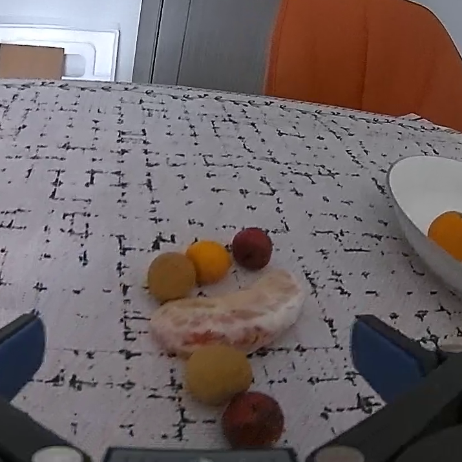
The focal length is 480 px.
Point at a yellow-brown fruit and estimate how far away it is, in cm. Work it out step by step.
Pixel: (218, 374)
Endpoints: (185, 374), (252, 374)
Span in the image = 252 - 185 = 67 px
Physical span ≈ 2.8 cm
Distance from the camera = focal length · physical span / span in the image = 480 · 2.8 / 67 = 20.1 cm
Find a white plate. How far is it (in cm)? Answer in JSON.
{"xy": [430, 187], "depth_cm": 37.1}
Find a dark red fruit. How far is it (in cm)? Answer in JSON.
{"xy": [252, 419], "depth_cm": 17.2}
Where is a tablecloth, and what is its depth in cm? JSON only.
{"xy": [74, 187], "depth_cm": 31.7}
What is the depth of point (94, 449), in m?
0.165
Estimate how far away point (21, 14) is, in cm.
152.8
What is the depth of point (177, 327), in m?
0.213
